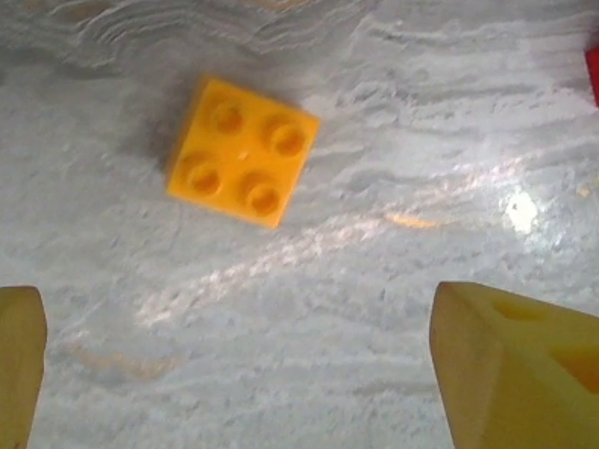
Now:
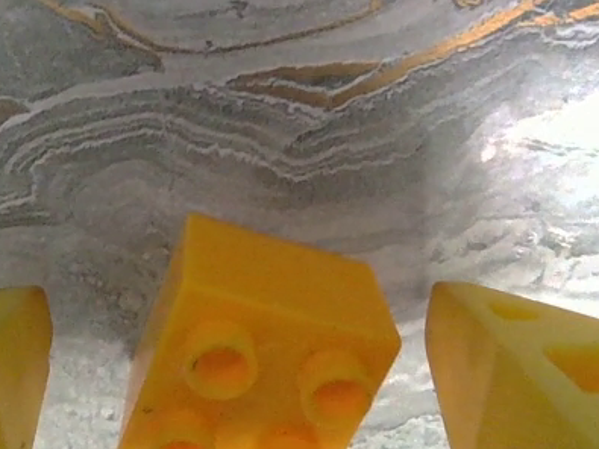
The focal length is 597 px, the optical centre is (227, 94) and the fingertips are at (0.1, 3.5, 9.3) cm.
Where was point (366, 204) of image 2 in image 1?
[299, 68]
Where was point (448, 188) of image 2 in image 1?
[344, 61]
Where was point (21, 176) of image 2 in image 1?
[107, 46]
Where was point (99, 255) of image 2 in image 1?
[148, 98]
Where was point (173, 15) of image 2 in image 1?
out of view
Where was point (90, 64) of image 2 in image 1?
out of view
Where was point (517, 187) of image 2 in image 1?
[381, 61]
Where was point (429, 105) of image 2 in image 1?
[331, 11]
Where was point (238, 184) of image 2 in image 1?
[229, 54]
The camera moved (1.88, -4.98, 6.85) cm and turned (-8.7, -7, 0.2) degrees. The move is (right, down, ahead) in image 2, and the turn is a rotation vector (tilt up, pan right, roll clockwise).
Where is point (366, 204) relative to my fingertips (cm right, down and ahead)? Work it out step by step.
Same point in image 1: (299, 68)
Lens distortion: small
Corrected for the turn = (299, 68) rotated by (8.7, 7, -0.2) degrees = (376, -26)
Disparity in y = -26 - 204 = -230 px
Pixels from centre = -26 - 94 = -120 px
Depth = (focal length * move down - pixels from centre * move ahead) / disparity = (597 * (-4.98) - (-120) * 6.85) / (-230) = (-2973.06 - (-822)) / (-230) = -2151.06 / (-230) = 9.4 cm
Right of the camera = (x - centre x) * depth / focal length = (366 - 227) * 9.4 / 597 = 2.2 cm
Down from the camera = (y - centre y) * depth / focal length = (204 - 94) * 9.4 / 597 = 1.7 cm
From the fingertips = (right, down, depth) - fingertips = (2.2, 1.7, 9.4) - (0.1, 3.5, 9.3) = (2.1, -1.8, 0.1) cm
Between the fingers? maybe
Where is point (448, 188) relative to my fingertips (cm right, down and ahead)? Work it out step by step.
Same point in image 1: (344, 61)
Lens distortion: small
Corrected for the turn = (344, 61) rotated by (8.7, 7, -0.2) degrees = (425, -35)
Disparity in y = -35 - 188 = -223 px
Pixels from centre = -35 - 94 = -129 px
Depth = (focal length * move down - pixels from centre * move ahead) / disparity = (597 * (-4.98) - (-129) * 6.85) / (-223) = (-2973.06 - (-883.65)) / (-223) = -2089.41 / (-223) = 9.4 cm
Right of the camera = (x - centre x) * depth / focal length = (448 - 227) * 9.4 / 597 = 3.5 cm
Down from the camera = (y - centre y) * depth / focal length = (188 - 94) * 9.4 / 597 = 1.5 cm
From the fingertips = (right, down, depth) - fingertips = (3.5, 1.5, 9.4) - (0.1, 3.5, 9.3) = (3.4, -2.0, 0.1) cm
Between the fingers? maybe
